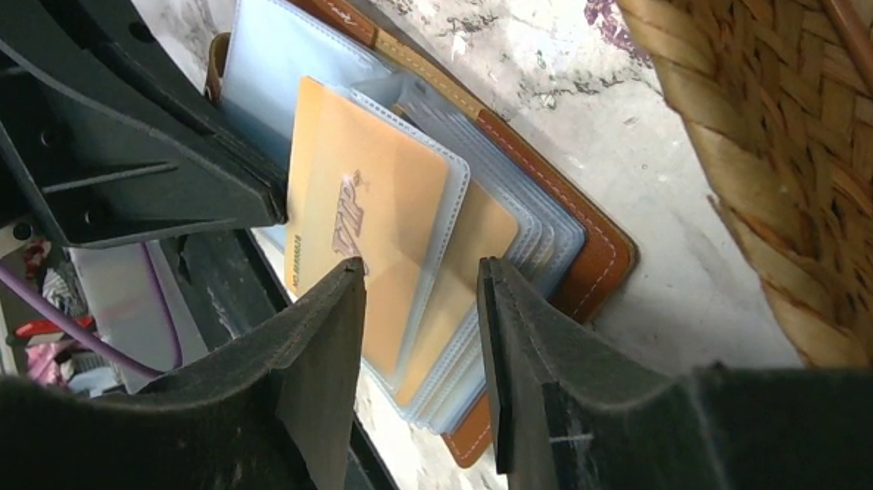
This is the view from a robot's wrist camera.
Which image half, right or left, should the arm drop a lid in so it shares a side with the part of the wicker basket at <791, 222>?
right
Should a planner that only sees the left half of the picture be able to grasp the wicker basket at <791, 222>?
no
